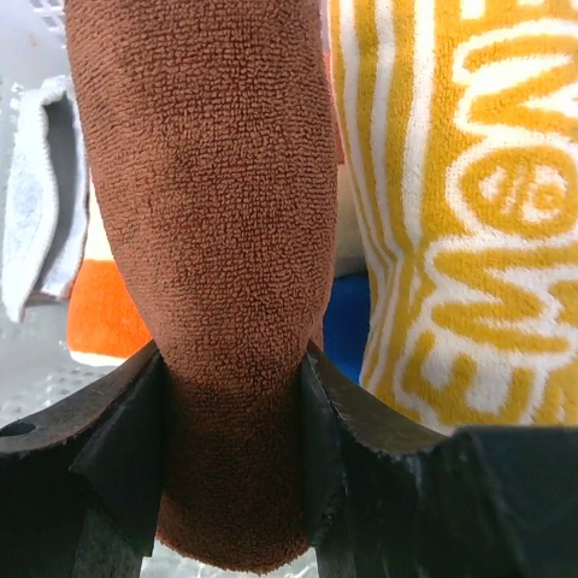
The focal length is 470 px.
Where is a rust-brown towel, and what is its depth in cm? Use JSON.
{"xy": [205, 93], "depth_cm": 10.1}
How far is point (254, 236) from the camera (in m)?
0.11
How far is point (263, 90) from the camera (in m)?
0.10
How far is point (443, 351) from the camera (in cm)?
15.2
